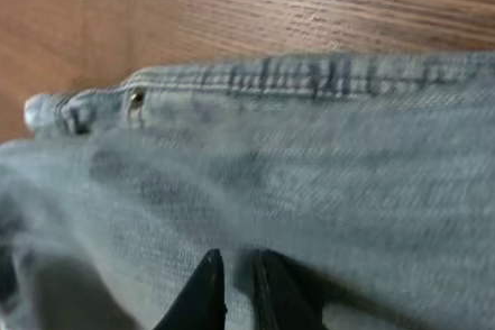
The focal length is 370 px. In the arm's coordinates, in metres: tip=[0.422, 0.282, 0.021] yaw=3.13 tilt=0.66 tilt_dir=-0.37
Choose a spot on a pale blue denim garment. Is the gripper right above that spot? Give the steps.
Pale blue denim garment: pixel (409, 168)
Going straight down, the gripper lands at: (314, 215)
Error right in the image ~ 0.029 m
Error up in the image ~ 0.021 m
Image right, in the arm's axes = (cos(yaw), sin(yaw)) = (cos(3.13), sin(3.13)) = (-1.000, 0.012)
Image up, in the arm's axes = (-sin(yaw), cos(yaw)) = (-0.012, -1.000)
Move = error right * image right + error up * image up = 0.029 * (-1.000, 0.012) + 0.021 * (-0.012, -1.000) = (-0.029, -0.021) m
Target = tip + move = (0.422, 0.282) + (-0.029, -0.021) = (0.393, 0.261) m
Distance to move = sqrt((-0.029)**2 + (-0.021)**2) = 0.036 m
Lined up (within 0.02 m)? 0.036 >= 0.02, so no
